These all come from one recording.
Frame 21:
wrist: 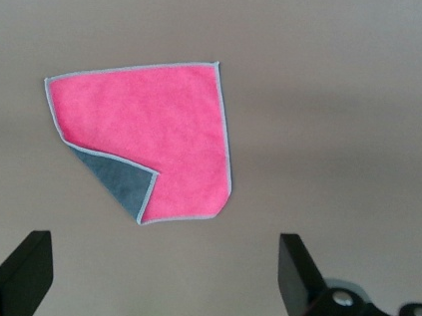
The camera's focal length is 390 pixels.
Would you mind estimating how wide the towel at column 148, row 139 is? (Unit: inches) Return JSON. {"answer_in": 8.8}
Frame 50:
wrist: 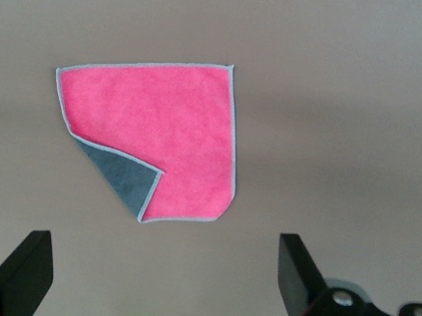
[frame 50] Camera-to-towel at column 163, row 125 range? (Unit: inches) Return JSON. {"answer_in": 21.4}
